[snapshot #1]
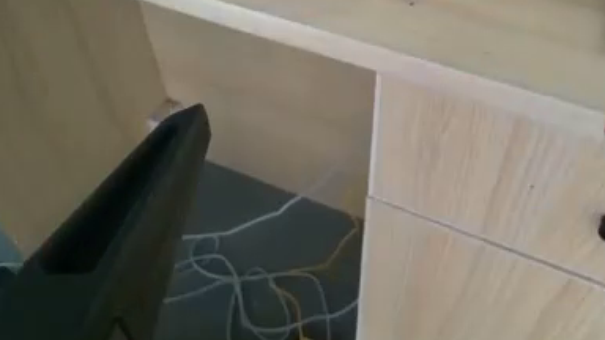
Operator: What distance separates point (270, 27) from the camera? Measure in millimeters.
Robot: 334 mm
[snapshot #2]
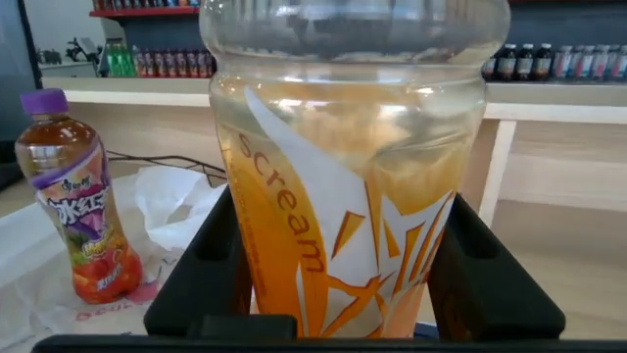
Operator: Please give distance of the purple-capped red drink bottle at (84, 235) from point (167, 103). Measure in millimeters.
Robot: 239 mm
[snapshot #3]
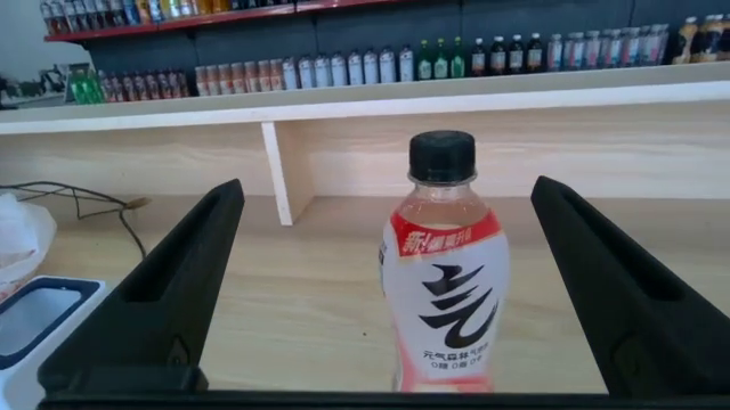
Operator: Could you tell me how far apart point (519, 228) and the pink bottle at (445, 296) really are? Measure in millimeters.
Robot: 365 mm
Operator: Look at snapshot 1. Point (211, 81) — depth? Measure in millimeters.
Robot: 1262 mm
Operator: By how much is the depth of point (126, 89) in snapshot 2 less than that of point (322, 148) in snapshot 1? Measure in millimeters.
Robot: 683 mm
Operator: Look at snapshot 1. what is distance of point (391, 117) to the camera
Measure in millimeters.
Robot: 342 mm
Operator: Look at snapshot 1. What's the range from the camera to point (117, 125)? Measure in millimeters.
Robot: 1300 mm
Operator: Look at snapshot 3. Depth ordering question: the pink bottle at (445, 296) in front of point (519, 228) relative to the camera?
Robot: yes
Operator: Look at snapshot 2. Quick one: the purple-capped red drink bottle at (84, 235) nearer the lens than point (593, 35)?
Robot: yes
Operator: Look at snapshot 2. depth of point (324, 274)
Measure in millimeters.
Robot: 75 mm
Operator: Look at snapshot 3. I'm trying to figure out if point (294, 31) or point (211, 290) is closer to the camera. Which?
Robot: point (211, 290)
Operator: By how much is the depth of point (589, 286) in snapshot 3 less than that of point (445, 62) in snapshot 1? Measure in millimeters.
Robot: 203 mm
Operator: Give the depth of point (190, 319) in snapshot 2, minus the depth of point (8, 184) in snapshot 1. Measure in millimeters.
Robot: -1057 mm
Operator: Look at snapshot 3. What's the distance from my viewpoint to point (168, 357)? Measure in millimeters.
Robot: 72 mm
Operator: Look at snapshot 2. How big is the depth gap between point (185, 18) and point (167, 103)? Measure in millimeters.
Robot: 1502 mm
